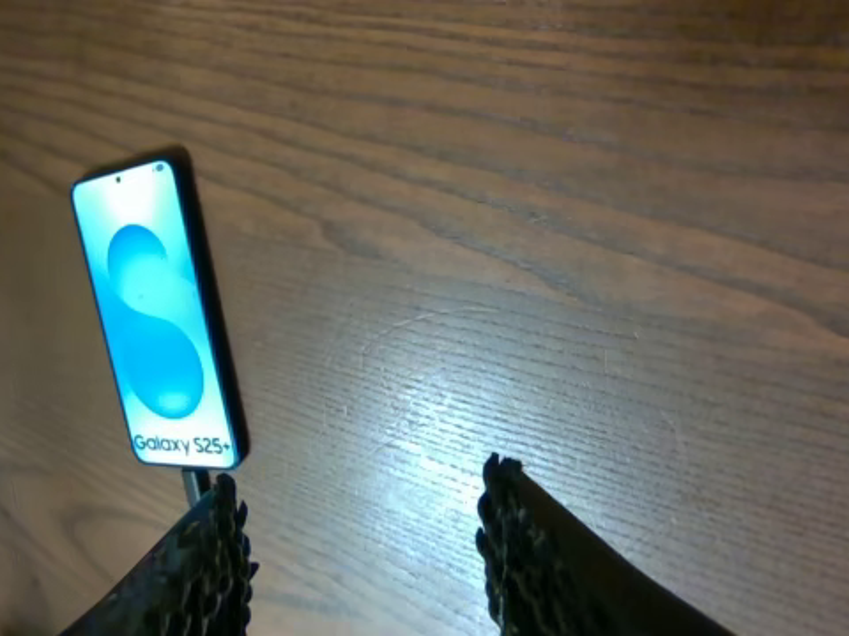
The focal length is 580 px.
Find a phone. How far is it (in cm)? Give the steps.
Pixel: (135, 204)
Endpoints: (127, 161), (191, 465)
Size in pixels = √((191 − 127)² + (465 − 161)²) = 311 px
Actual size ≈ 15.8 cm
Depth = focal length × actual size / size in pixels = 580 × 15.8 / 311 = 29.5 cm
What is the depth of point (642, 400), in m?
0.208
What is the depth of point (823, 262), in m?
0.177
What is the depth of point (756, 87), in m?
0.174
